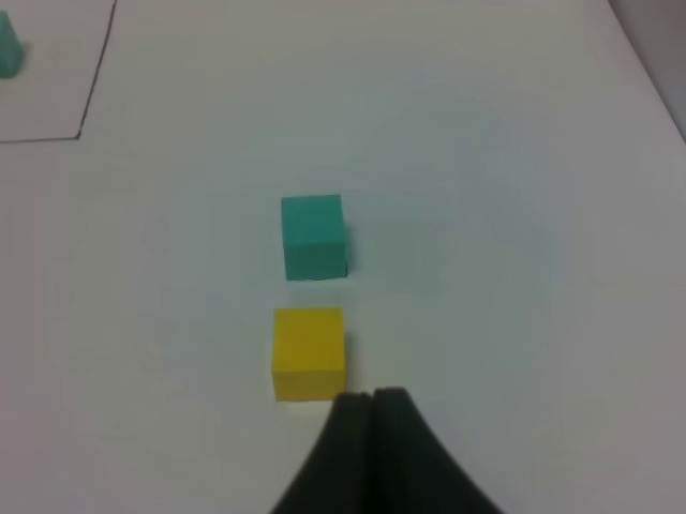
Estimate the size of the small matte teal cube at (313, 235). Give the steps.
Real size ≈ 5.6 cm
Edges: (312, 196), (316, 279)
Apparent size = √((316 - 312)² + (279 - 196)²) = 83 px
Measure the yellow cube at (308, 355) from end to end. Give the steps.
Real size ≈ 5.3 cm
Edges: (308, 308), (308, 399)
Apparent size = 399 - 308 = 91 px
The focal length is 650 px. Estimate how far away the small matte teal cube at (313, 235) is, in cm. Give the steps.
Distance = focal length × real size / apparent size = 650 × 5.6 / 83 = 43.9 cm
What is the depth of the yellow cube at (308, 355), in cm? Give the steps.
Distance = focal length × real size / apparent size = 650 × 5.3 / 91 = 37.9 cm
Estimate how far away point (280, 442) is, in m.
0.370
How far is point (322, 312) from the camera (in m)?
0.379
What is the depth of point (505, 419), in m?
0.384
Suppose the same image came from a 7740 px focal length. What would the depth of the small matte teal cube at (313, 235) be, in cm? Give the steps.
Distance = focal length × real size / apparent size = 7740 × 5.6 / 83 = 522.2 cm
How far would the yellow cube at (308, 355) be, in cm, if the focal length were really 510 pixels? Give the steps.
Distance = focal length × real size / apparent size = 510 × 5.3 / 91 = 29.7 cm
